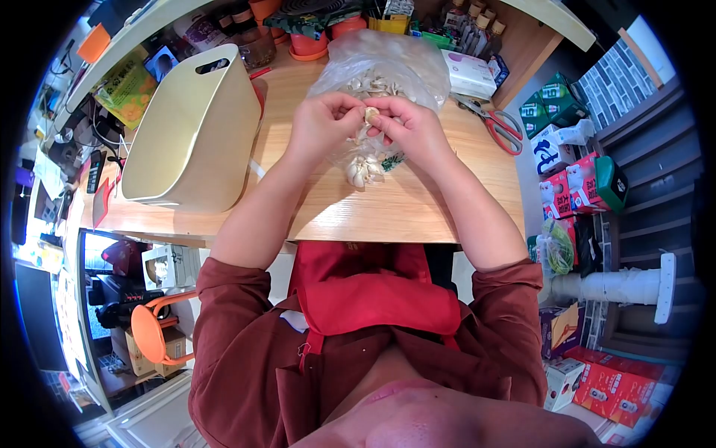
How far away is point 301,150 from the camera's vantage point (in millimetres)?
244

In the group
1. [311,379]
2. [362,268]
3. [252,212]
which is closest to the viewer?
[311,379]

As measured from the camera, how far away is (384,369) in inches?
7.80

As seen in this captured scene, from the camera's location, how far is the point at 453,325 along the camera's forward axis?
0.256 metres

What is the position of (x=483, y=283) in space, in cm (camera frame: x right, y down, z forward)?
(18.1, 8.1, 29.4)

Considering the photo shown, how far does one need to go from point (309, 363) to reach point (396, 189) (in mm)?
269

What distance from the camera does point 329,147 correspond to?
24.8 cm

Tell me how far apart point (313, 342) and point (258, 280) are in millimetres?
124

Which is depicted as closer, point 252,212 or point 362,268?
point 252,212

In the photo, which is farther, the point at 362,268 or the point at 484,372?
the point at 362,268

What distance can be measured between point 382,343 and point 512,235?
0.225 m

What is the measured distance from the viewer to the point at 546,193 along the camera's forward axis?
107.6 centimetres

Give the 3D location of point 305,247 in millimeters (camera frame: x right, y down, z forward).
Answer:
(-139, 49, 568)

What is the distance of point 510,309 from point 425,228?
0.175 meters

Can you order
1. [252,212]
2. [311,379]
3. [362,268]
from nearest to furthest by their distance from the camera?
[311,379] < [252,212] < [362,268]

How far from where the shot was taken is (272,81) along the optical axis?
37.8cm

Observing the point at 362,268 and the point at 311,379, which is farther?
the point at 362,268

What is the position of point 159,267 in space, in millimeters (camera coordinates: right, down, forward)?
(-1126, 221, 895)

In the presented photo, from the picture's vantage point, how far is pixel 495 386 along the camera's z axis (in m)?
0.141

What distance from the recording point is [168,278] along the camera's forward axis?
0.822m

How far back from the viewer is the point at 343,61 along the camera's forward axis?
227 mm

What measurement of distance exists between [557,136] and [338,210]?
1.375 meters

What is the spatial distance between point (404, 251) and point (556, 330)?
104.5 centimetres
